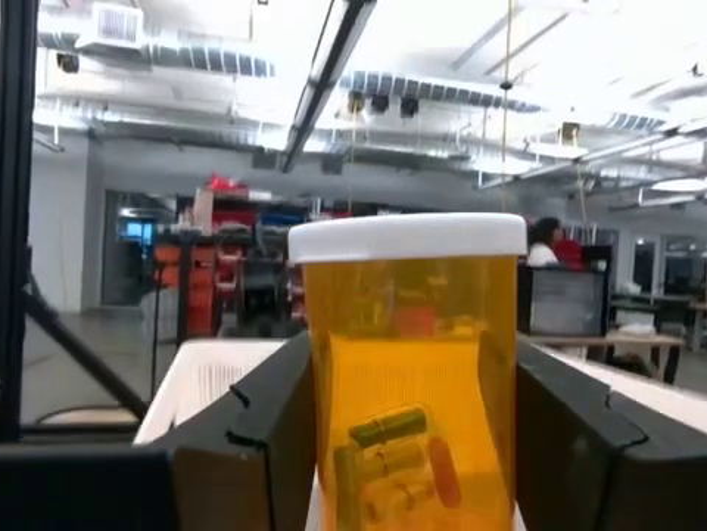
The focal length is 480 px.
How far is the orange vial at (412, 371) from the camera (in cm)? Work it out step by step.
True size ≈ 3.5 cm
Edge pixels: (314, 371), (514, 371)
Size in pixels = 514 − 314 = 200 px
Distance from the camera = focal length × true size / size in pixels = 480 × 3.5 / 200 = 8.4 cm
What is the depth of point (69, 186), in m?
4.316
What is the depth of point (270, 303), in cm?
61.4
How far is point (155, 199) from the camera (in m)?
4.464
